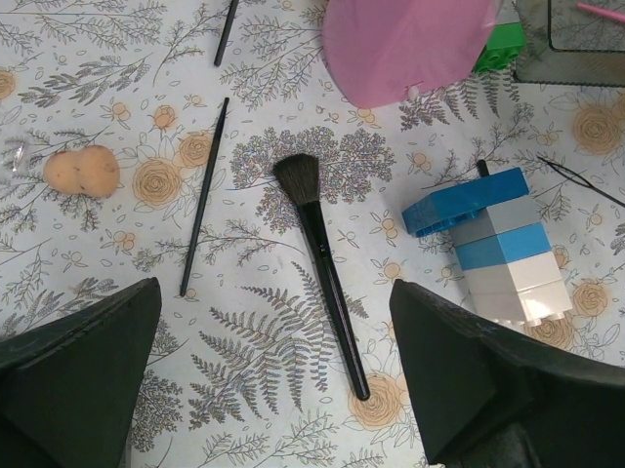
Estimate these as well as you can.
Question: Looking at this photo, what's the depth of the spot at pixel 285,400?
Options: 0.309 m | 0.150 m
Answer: 0.309 m

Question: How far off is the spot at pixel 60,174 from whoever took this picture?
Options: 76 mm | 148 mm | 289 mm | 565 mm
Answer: 289 mm

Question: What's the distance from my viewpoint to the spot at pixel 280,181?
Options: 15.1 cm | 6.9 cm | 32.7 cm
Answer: 32.7 cm

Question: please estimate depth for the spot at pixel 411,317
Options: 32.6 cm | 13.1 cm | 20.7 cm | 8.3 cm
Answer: 13.1 cm

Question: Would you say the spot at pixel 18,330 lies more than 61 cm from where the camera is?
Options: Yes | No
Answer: No

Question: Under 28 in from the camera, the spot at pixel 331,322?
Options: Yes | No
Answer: Yes

